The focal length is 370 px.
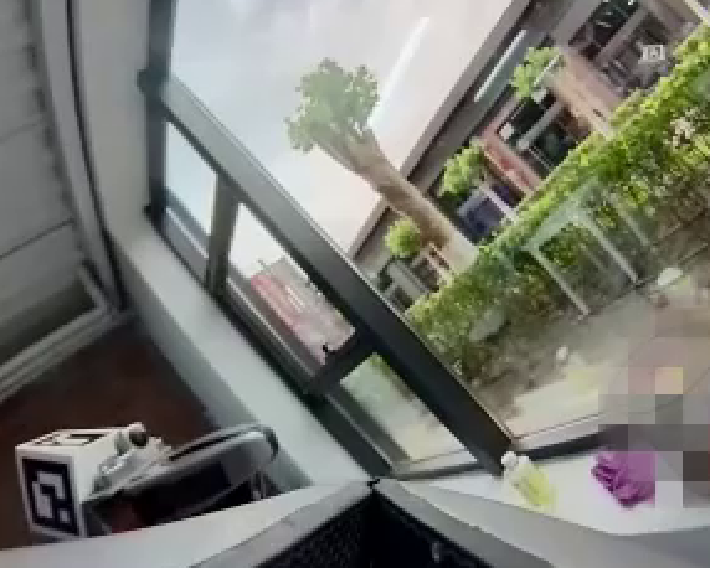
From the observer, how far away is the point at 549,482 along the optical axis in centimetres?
83.5

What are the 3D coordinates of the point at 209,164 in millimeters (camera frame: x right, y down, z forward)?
(-500, -414, 1222)

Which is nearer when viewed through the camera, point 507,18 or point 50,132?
point 507,18

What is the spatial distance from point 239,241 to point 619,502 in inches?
60.15

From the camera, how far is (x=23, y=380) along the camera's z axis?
186.5 cm

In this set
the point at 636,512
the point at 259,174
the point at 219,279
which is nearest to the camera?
the point at 636,512

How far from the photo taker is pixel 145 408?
2.20 m

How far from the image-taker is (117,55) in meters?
1.16

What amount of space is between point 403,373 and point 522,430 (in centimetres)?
43.3

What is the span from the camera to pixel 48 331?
201.5 centimetres

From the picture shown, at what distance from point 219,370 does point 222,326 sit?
226 millimetres

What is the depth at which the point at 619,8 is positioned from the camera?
50.5 centimetres

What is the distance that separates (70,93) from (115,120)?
0.22m

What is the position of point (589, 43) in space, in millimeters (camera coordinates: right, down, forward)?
(443, -464, 578)

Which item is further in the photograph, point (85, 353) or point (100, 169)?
point (85, 353)

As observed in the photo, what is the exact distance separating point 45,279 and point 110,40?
159.7 centimetres

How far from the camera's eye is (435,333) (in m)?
1.18

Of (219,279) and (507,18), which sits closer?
(507,18)

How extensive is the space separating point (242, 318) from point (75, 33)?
1379mm

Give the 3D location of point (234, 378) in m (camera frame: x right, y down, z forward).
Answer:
(-0.561, 0.436, 1.664)

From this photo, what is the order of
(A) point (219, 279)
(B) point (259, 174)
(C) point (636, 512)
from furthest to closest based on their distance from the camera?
(A) point (219, 279) > (B) point (259, 174) > (C) point (636, 512)

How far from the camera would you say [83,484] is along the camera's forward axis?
7.98 inches

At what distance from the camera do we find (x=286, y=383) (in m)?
1.75
